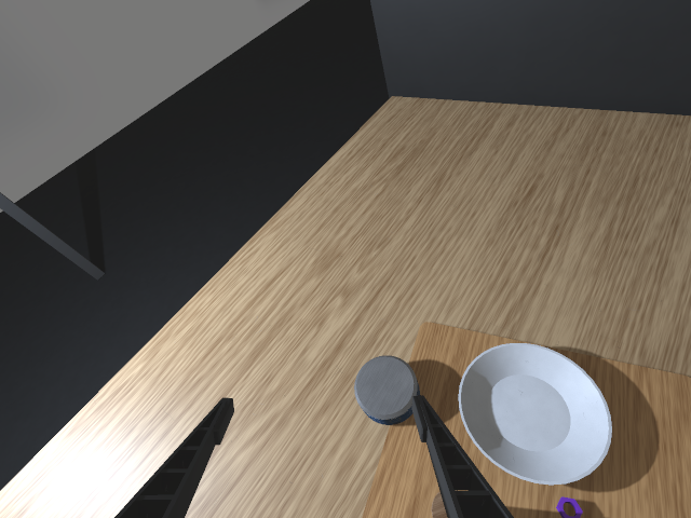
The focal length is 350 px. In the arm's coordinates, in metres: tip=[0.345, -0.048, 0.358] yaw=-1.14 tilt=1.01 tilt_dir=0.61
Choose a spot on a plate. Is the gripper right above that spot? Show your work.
Plate: at (534, 413)
Spot straight below the gripper: (417, 498)
Error right in the picture ≈ 0.154 m
Error up in the picture ≈ 0.078 m
Picture right, in the arm's axes = (cos(yaw), sin(yaw)) = (cos(-1.14), sin(-1.14)) = (0.418, -0.909)
Picture up, in the arm's axes = (-sin(yaw), cos(yaw)) = (0.909, 0.418)
Move = error right · picture right + error up · picture up = 0.154 · (0.418, -0.909) + 0.078 · (0.909, 0.418) = (0.135, -0.107) m
Target = tip + move = (0.345, -0.048) + (0.135, -0.107) = (0.480, -0.155) m
Distance to move = √(0.135² + (-0.107)²) = 0.172 m
Lined up (within 0.02 m)? 0.172 ≥ 0.02, so no
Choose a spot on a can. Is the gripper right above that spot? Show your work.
Can: at (387, 390)
Spot straight below the gripper: (417, 498)
Error right in the picture ≈ -0.018 m
Error up in the picture ≈ 0.115 m
Picture right, in the arm's axes = (cos(yaw), sin(yaw)) = (cos(-1.14), sin(-1.14)) = (0.418, -0.909)
Picture up, in the arm's axes = (-sin(yaw), cos(yaw)) = (0.909, 0.418)
Move = error right · picture right + error up · picture up = -0.018 · (0.418, -0.909) + 0.115 · (0.909, 0.418) = (0.097, 0.064) m
Target = tip + move = (0.345, -0.048) + (0.097, 0.064) = (0.442, 0.016) m
Distance to move = √(0.097² + 0.064²) = 0.116 m
Lined up (within 0.02 m)? 0.116 ≥ 0.02, so no
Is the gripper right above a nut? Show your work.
Nut: at (572, 503)
Spot straight below the gripper: (417, 498)
Error right in the picture ≈ 0.158 m
Error up in the picture ≈ -0.012 m
Picture right, in the arm's axes = (cos(yaw), sin(yaw)) = (cos(-1.14), sin(-1.14)) = (0.418, -0.909)
Picture up, in the arm's axes = (-sin(yaw), cos(yaw)) = (0.909, 0.418)
Move = error right · picture right + error up · picture up = 0.158 · (0.418, -0.909) + (-0.012) · (0.909, 0.418) = (0.055, -0.149) m
Target = tip + move = (0.345, -0.048) + (0.055, -0.149) = (0.400, -0.197) m
Distance to move = √(0.055² + (-0.149)²) = 0.159 m
Lined up (within 0.02 m)? 0.159 ≥ 0.02, so no
